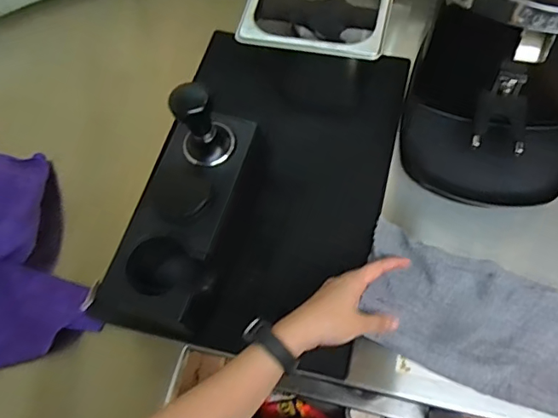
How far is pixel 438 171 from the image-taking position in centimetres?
57.2

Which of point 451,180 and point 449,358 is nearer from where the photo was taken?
point 449,358

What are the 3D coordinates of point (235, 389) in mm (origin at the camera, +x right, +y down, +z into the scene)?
(-34, 147, 399)

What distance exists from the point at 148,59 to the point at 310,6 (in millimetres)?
546

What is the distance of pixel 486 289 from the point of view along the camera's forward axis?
514mm

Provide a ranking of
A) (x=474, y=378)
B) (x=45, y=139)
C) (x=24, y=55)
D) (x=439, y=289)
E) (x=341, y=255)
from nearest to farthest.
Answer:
(x=474, y=378) < (x=439, y=289) < (x=341, y=255) < (x=24, y=55) < (x=45, y=139)

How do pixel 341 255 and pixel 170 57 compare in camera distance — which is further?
pixel 170 57

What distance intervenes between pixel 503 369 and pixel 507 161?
0.775ft

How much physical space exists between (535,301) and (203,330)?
1.211 ft

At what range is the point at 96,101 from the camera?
3.361ft

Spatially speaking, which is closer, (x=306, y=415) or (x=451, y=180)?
(x=451, y=180)

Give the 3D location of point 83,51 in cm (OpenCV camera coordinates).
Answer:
(-36.2, -29.6, 94.6)

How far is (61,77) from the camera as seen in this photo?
96.0 centimetres

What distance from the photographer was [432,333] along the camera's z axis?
49.5 cm

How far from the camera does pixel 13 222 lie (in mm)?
604

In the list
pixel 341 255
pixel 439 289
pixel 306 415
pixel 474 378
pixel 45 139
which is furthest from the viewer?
pixel 306 415

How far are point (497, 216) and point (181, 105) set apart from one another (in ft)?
2.378

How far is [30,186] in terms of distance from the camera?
0.628 meters

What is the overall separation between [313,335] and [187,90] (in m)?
0.265

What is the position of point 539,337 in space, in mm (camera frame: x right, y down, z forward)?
(274, 135, 488)

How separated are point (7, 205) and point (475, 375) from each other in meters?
0.578

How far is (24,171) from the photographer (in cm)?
65.2

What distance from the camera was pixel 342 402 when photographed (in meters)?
0.877
